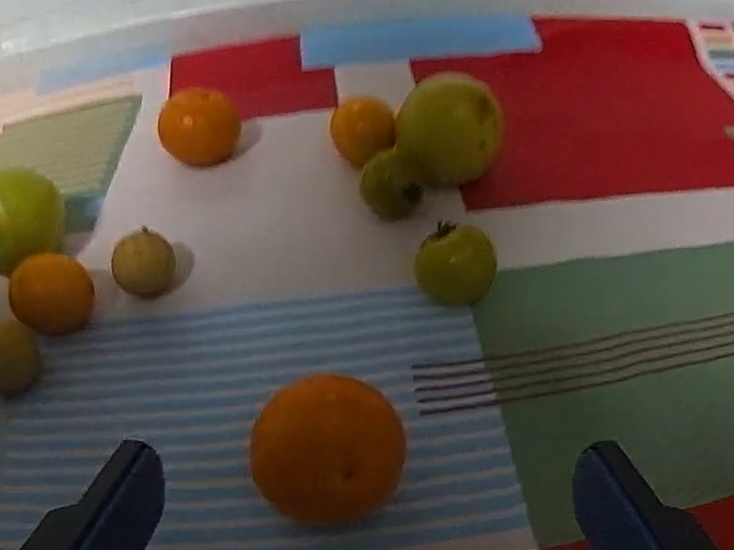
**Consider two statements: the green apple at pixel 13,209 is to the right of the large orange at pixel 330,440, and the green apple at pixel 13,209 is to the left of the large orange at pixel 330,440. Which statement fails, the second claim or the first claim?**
The first claim.

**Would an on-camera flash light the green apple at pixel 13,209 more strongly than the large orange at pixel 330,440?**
No.

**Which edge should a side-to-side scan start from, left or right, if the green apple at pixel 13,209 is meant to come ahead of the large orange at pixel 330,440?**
Left.

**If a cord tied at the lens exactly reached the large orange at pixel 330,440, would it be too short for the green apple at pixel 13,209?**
Yes.

